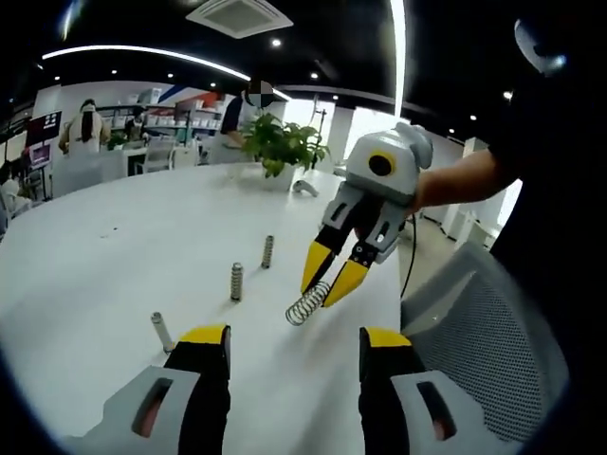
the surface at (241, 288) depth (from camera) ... 25cm
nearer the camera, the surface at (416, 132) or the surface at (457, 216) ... the surface at (416, 132)
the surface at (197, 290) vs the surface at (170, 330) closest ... the surface at (170, 330)
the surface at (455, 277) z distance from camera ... 24cm
